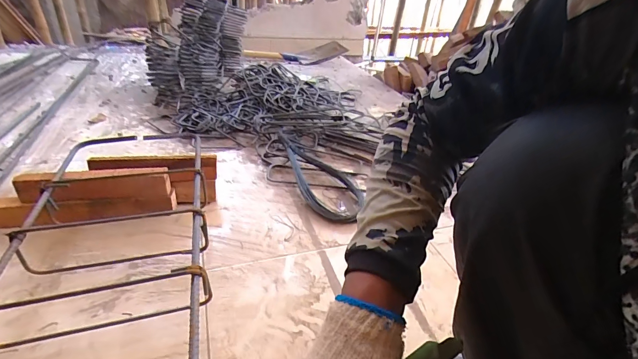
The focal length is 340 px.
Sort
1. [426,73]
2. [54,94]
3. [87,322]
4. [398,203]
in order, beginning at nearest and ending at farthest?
[398,203] → [87,322] → [54,94] → [426,73]

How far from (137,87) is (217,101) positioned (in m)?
0.472

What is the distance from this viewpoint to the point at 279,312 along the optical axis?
0.607 m

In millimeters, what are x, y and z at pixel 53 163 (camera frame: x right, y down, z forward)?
(-739, -45, 950)

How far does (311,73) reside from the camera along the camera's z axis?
2042 millimetres

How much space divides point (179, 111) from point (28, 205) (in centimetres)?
63.0

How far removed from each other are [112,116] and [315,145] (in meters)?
0.755

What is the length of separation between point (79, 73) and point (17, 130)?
0.616 metres

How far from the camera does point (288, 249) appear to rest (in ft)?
2.450

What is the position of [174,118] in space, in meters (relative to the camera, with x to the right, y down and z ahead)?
(-0.530, -0.223, 1.247)

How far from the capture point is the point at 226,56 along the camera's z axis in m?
1.674

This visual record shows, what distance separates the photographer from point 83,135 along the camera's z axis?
1107 mm

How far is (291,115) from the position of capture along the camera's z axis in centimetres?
122.0

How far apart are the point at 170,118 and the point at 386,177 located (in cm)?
114.1

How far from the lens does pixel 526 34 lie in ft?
0.768

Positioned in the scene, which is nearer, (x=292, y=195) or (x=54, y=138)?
(x=292, y=195)

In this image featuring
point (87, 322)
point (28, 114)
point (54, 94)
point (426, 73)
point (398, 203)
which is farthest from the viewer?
point (426, 73)

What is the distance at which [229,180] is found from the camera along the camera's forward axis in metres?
0.958

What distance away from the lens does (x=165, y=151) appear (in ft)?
3.558

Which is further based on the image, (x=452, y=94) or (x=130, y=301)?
(x=130, y=301)

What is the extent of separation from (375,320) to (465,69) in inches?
8.65

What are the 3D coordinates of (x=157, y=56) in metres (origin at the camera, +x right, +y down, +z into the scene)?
(-0.629, -0.481, 1.328)
